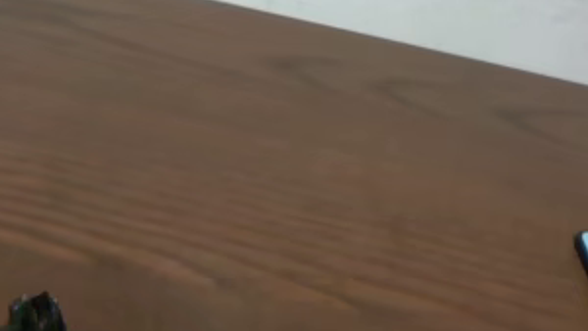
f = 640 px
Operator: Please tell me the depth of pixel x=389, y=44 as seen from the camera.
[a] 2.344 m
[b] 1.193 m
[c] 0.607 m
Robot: [c] 0.607 m
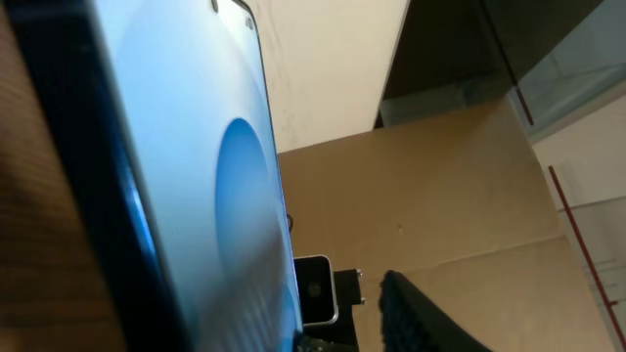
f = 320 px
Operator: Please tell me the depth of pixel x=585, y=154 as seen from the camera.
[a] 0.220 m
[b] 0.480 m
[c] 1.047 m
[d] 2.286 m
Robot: [d] 2.286 m
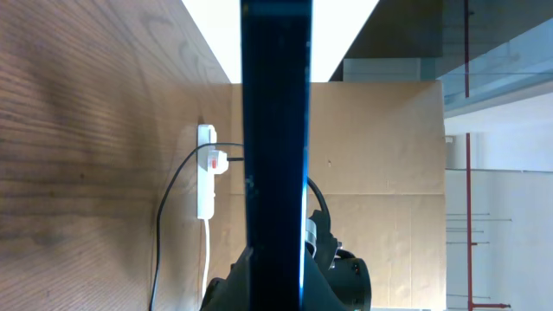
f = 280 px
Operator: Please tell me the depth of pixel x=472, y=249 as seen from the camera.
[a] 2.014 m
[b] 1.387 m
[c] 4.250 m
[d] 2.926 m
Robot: [d] 2.926 m
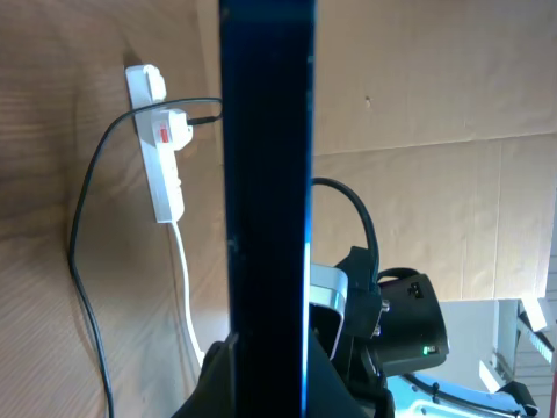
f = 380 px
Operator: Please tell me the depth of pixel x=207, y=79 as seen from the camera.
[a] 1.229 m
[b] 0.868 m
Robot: [b] 0.868 m
